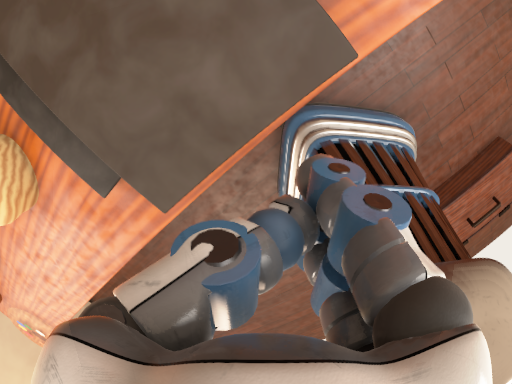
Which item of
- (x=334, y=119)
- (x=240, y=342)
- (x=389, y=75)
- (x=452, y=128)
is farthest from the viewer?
(x=452, y=128)

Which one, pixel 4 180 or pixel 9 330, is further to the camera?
pixel 9 330

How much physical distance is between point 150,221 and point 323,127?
65.8cm

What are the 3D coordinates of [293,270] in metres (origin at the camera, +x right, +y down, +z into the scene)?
(0.220, 0.461, 1.459)

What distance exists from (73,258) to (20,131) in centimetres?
21.4

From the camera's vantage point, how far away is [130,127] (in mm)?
165

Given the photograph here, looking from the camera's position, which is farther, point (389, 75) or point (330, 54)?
point (389, 75)

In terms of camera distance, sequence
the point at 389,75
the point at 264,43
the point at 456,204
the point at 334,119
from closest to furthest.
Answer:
the point at 264,43 → the point at 334,119 → the point at 389,75 → the point at 456,204

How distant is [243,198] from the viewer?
3.883 ft

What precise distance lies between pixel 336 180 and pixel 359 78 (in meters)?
0.969

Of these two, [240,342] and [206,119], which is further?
[206,119]

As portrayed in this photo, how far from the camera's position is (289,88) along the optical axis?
15.1cm

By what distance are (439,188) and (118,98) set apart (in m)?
1.422

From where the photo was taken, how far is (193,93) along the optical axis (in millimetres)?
153

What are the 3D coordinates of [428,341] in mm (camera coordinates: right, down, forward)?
(31, 27, 33)

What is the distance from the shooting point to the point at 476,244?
4.528ft

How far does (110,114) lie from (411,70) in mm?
1083

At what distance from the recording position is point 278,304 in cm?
166.6

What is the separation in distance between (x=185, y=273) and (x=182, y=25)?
0.141 meters

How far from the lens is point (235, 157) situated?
0.235 m

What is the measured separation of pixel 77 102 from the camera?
15.3 centimetres

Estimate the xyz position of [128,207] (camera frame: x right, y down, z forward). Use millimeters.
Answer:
(-145, 18, 270)

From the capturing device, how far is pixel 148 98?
0.154 metres
